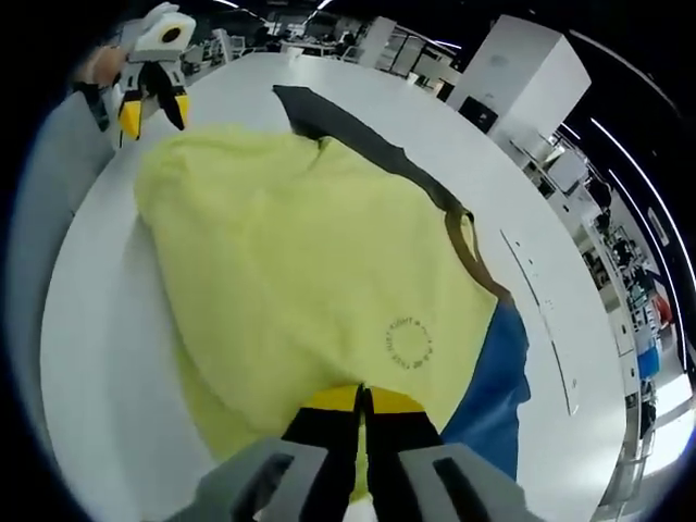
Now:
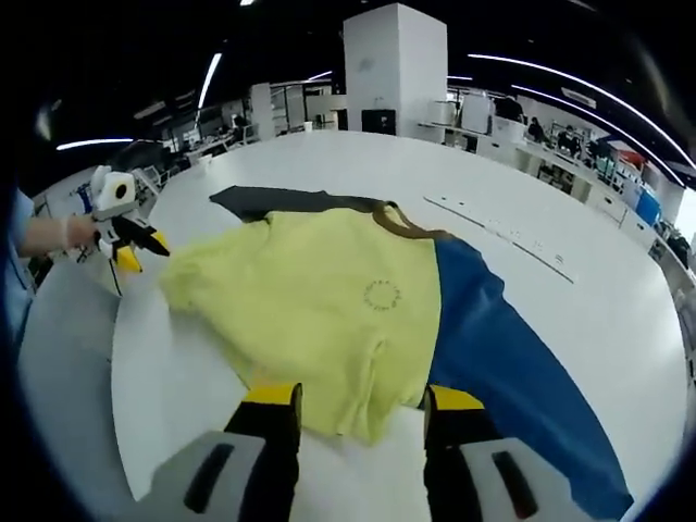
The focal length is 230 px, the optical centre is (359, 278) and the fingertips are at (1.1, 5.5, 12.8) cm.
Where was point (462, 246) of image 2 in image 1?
[517, 324]
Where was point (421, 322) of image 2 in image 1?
[435, 404]
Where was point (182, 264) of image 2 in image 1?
[172, 154]
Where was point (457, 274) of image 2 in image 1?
[497, 361]
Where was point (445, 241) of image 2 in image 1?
[506, 308]
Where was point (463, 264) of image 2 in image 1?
[509, 351]
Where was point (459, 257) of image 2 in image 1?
[509, 338]
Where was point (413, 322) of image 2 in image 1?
[427, 400]
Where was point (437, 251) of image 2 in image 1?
[494, 317]
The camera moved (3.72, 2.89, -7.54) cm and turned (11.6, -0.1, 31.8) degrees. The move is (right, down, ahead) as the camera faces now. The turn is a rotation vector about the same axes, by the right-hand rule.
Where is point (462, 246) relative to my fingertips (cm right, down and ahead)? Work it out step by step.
In image 1: (517, 324)
Lens distortion: too large to triangulate
Depth by eye ≈ 24.1 cm
Right of the camera ≈ 11.8 cm
Down from the camera ≈ -3.7 cm
Offset = (right, down, depth) - fingertips = (11.8, -3.7, 24.1) - (1.1, 5.5, 12.8) = (10.7, -9.2, 11.3) cm
If I closed now, would that point be between the fingertips? no
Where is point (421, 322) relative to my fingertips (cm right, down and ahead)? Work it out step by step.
In image 1: (435, 404)
Lens distortion: too large to triangulate
Depth by eye ≈ 17.9 cm
Right of the camera ≈ 5.0 cm
Down from the camera ≈ 3.6 cm
Offset = (right, down, depth) - fingertips = (5.0, 3.6, 17.9) - (1.1, 5.5, 12.8) = (3.9, -1.9, 5.1) cm
If I closed now, would that point be between the fingertips? no
